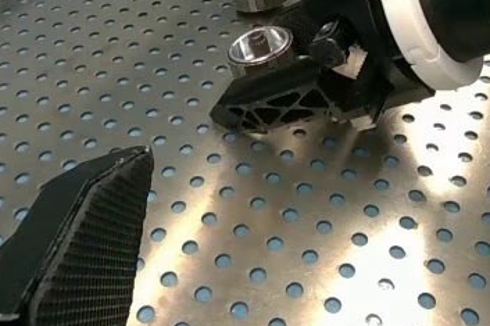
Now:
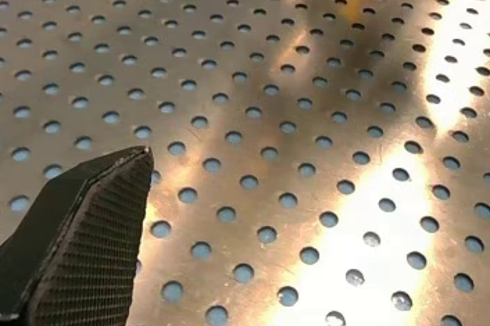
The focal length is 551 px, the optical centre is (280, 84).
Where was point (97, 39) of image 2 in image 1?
[83, 108]
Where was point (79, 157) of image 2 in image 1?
hidden
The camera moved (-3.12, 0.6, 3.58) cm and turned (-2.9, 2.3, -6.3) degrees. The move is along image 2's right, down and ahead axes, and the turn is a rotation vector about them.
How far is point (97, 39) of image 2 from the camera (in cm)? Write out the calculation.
Same point in image 1: (83, 108)
Lens distortion: small
Without the rotation = (83, 108) rotated by (2.9, -2.3, 6.3) degrees = (58, 57)
Disparity in x = 58 − 97 = -39 px
Pixels from centre = 58 − 280 = -222 px
Depth = (focal length × move right − pixels from centre × move ahead) ÷ disparity = (551 × (-3.12) − (-222) × 3.58) ÷ (-39) = (-1719.12 − (-794.76)) ÷ (-39) = -924.36 ÷ (-39) = 23.7 cm
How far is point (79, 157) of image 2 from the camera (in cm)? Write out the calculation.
Same point in image 1: hidden, so can't triangulate
Depth by eye ≈ 18.7 cm
